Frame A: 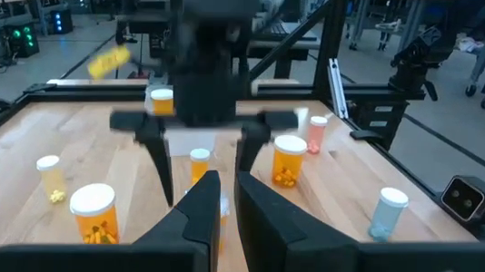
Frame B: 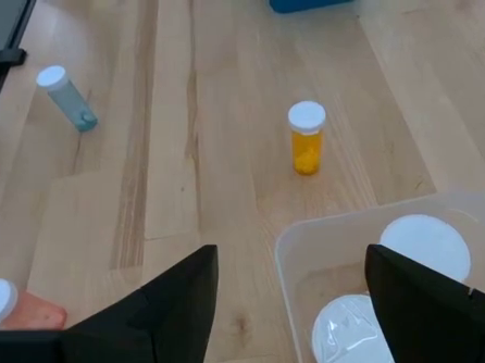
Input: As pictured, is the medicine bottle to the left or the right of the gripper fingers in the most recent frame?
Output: left
